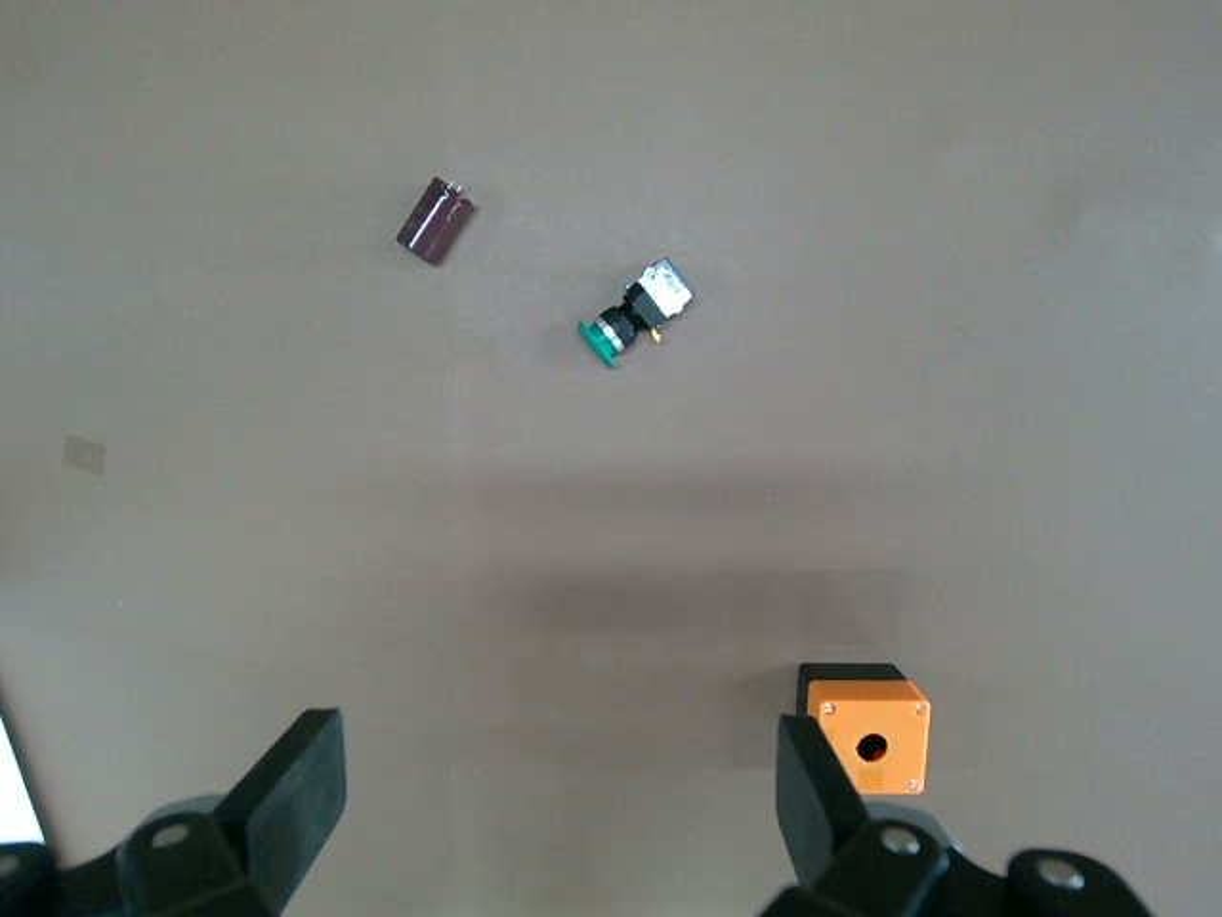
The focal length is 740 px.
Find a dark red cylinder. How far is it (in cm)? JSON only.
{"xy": [438, 220], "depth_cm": 49.8}
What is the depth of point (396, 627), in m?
0.567
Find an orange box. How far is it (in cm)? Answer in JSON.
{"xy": [894, 723], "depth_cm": 51.2}
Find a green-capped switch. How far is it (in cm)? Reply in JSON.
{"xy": [631, 319], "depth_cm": 51.0}
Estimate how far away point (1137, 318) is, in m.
0.527
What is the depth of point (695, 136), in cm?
50.9
